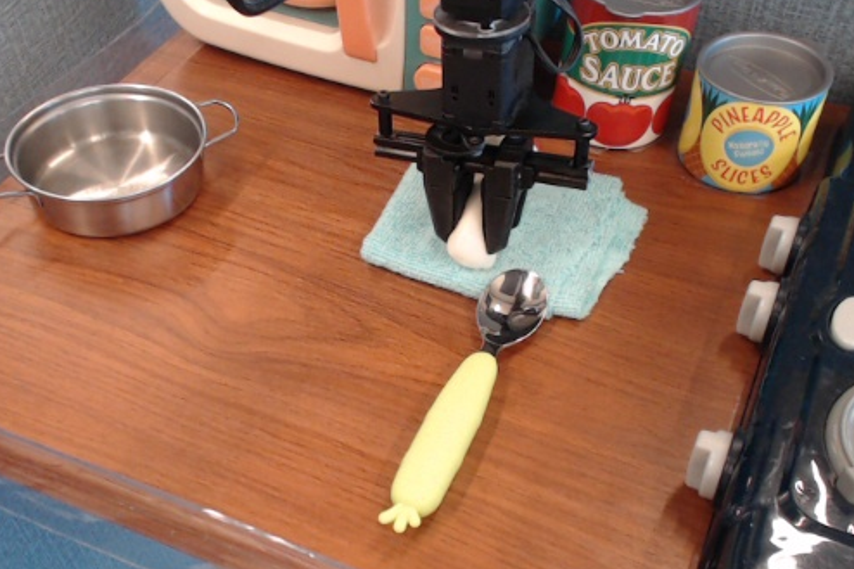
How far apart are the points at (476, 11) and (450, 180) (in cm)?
8.2
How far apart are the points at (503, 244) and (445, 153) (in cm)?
5.1
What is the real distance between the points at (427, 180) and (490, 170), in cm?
3.0
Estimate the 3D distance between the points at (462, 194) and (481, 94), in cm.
6.7
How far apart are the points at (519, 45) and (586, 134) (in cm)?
4.7
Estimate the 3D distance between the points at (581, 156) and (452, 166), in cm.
5.8
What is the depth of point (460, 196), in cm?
49.8
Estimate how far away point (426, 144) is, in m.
0.470
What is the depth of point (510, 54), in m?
0.436
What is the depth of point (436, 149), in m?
0.468
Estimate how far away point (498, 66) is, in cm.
43.2
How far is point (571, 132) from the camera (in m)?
0.446
